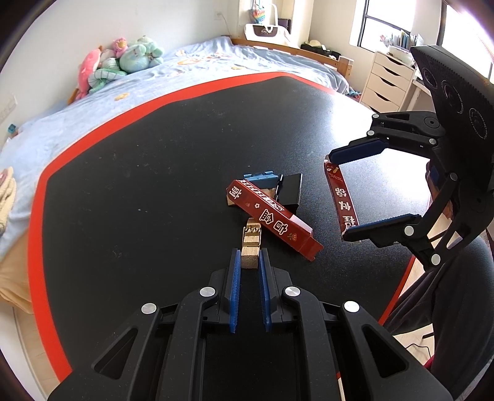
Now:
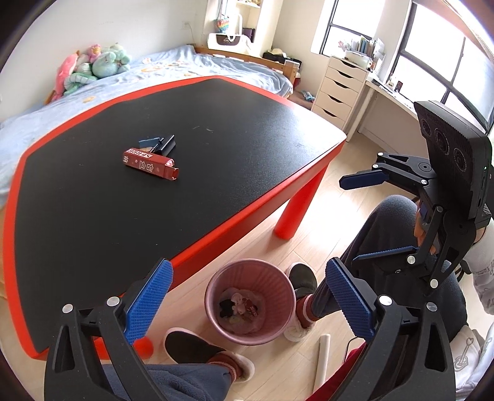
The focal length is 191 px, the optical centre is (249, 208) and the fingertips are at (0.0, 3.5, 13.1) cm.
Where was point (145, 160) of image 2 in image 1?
[275, 213]
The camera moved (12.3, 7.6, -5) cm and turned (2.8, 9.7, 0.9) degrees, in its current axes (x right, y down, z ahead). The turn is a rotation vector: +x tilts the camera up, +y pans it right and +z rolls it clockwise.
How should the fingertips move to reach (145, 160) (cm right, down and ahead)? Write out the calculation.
In image 1: (275, 213)
Lens distortion: too large to triangulate
Estimated depth ≈ 21.0 cm
Right of the camera ≈ -13.2 cm
Down from the camera ≈ -6.1 cm
Offset = (right, down, depth) - fingertips = (-13.2, -6.1, 21.0) - (0.0, 3.5, 13.1) = (-13.2, -9.6, 7.9) cm
Would the fingertips close on that exact spot? no
